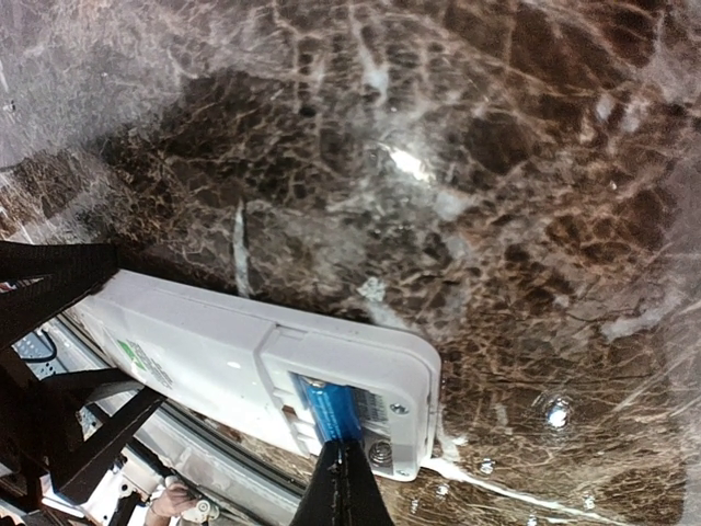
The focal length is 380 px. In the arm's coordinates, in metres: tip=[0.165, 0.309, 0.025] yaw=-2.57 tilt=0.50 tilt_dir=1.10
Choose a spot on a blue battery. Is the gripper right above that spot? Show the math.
Blue battery: pixel (332, 402)
Where the gripper would land: (362, 414)
Offset right in the picture ~ -0.001 m
Offset up in the picture ~ 0.028 m
Picture right, in the arm's axes = (cos(yaw), sin(yaw)) = (cos(-2.57), sin(-2.57)) = (-0.841, -0.541)
Picture up, in the arm's axes = (-sin(yaw), cos(yaw)) = (0.541, -0.841)
Move = offset right * picture right + offset up * picture up = -0.001 * (-0.841, -0.541) + 0.028 * (0.541, -0.841) = (0.016, -0.023) m
Goal = tip + move = (0.165, 0.309) + (0.016, -0.023) = (0.181, 0.286) m
Distance to move = sqrt(0.016**2 + (-0.023)**2) = 0.028 m
Lined up (within 0.02 m)? 0.028 >= 0.02, so no
